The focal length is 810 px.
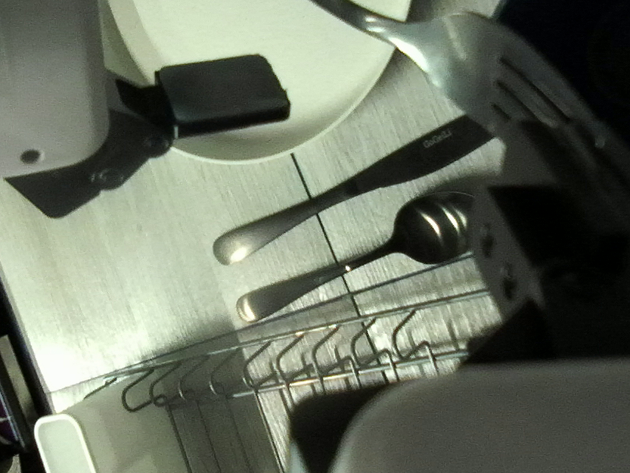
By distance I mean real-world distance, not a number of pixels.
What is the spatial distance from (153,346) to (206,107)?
0.39 m

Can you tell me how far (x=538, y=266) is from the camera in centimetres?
12.6

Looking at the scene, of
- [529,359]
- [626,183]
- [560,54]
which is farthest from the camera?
[560,54]

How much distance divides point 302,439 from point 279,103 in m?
0.17

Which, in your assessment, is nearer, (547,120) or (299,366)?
(547,120)

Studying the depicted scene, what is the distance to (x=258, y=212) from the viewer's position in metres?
0.55

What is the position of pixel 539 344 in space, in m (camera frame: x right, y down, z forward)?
(0.030, 0.014, 0.115)

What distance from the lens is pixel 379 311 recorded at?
522 mm

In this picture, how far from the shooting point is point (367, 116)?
1.631ft

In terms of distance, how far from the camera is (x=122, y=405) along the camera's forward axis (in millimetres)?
564

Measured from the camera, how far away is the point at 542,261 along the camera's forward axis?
0.419 feet

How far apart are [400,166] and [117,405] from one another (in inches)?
9.96

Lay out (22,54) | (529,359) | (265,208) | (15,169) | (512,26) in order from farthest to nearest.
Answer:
(265,208), (512,26), (15,169), (22,54), (529,359)

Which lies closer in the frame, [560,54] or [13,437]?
[560,54]

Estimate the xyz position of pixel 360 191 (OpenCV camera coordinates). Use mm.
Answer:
(27, -28, 507)

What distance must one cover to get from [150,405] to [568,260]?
502mm

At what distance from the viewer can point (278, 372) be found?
22.25 inches

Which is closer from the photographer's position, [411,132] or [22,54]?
[22,54]

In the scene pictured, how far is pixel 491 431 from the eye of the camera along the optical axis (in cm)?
8.1

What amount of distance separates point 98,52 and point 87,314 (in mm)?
451

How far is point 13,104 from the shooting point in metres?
0.22

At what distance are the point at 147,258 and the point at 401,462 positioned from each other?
53.5 cm

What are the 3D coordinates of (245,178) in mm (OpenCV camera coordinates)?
(-47, -39, 545)
